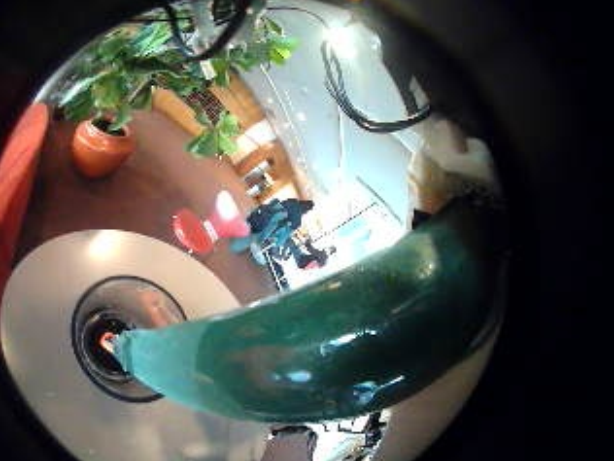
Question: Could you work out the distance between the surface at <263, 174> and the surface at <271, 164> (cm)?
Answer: approx. 58 cm

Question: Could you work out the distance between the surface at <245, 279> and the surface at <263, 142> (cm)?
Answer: approx. 638 cm

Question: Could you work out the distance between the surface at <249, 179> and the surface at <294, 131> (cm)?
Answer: approx. 323 cm

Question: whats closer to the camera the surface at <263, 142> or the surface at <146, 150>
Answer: the surface at <146, 150>

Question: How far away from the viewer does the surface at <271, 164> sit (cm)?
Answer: approx. 650 cm

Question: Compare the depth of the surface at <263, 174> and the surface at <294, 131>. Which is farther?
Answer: the surface at <263, 174>

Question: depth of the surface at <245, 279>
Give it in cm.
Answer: approx. 209 cm

